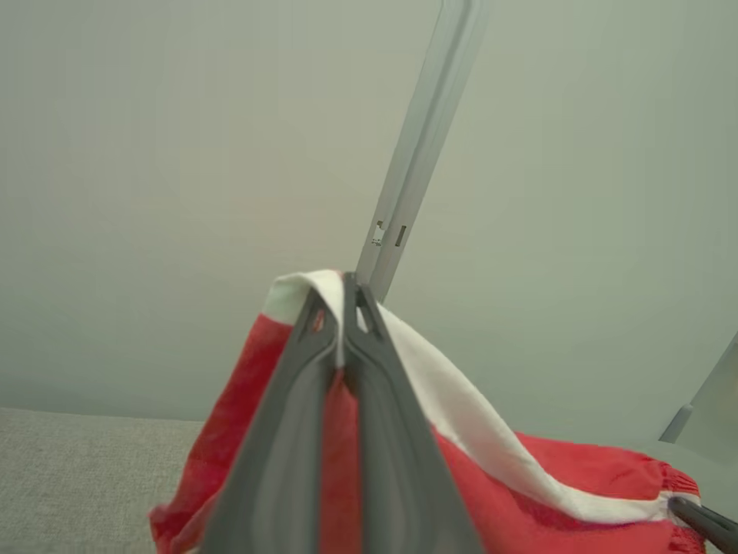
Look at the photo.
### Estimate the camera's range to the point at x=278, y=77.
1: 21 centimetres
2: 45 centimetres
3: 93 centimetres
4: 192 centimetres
2

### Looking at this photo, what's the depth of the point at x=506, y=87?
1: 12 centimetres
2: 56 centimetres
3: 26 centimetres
2

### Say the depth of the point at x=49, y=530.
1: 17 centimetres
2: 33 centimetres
1

